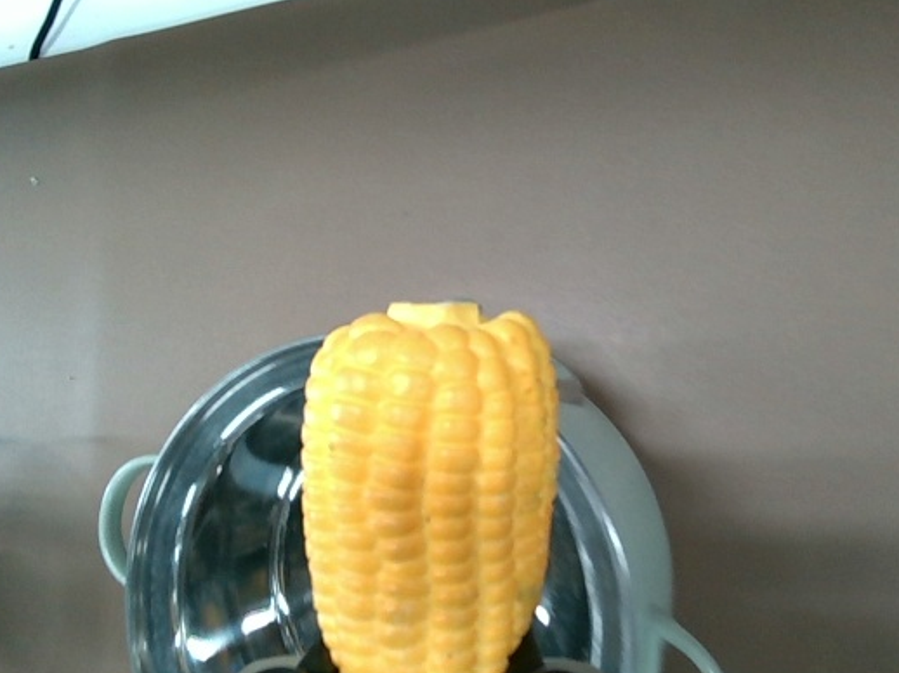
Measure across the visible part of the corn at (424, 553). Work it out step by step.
Actual size ≈ 4.5 cm
Endpoints: (308, 553), (547, 553)
Apparent size = 547 − 308 = 239 px
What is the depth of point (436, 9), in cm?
43.5
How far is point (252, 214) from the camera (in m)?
0.475
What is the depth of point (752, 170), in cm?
36.5
